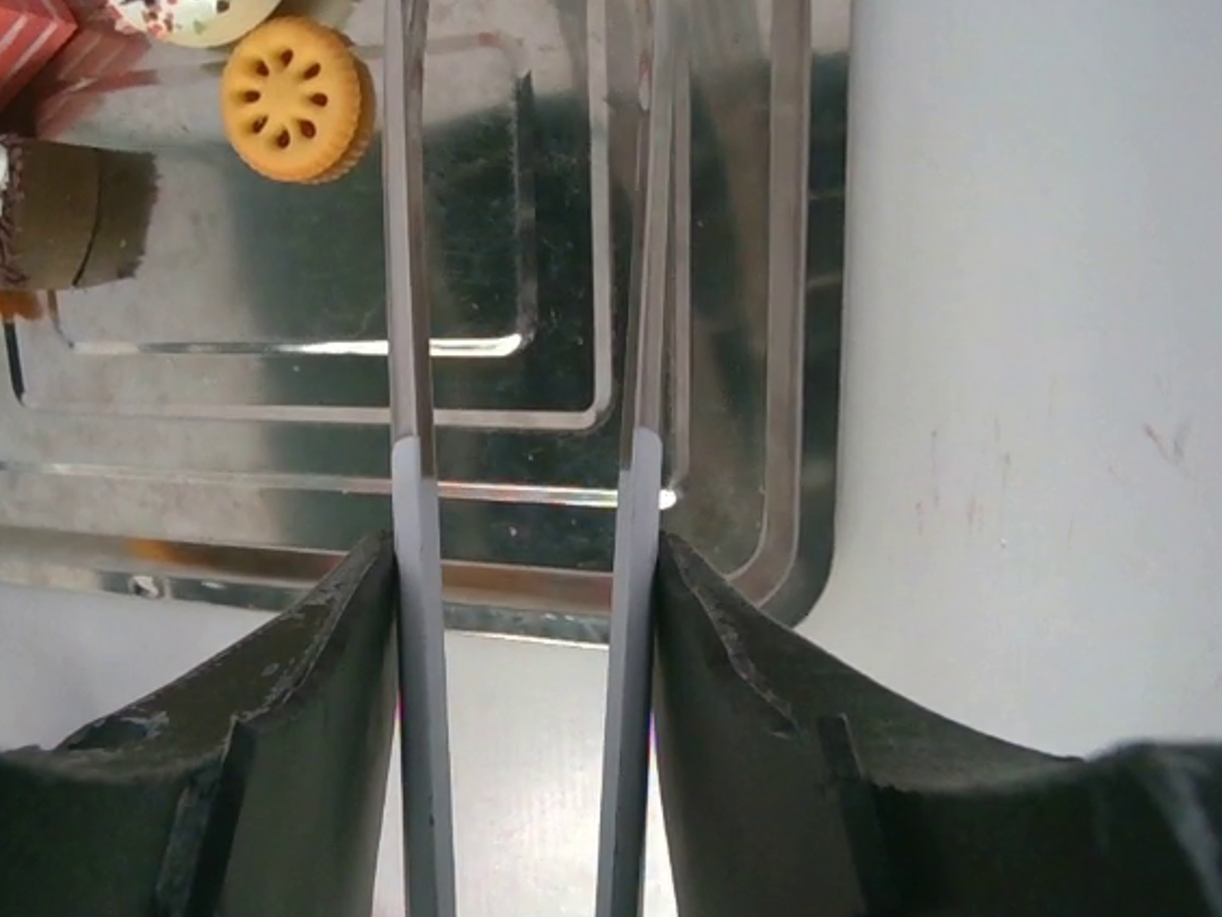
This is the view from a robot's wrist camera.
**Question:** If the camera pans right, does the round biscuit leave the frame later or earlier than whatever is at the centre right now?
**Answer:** earlier

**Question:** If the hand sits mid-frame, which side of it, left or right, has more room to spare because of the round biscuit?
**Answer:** right

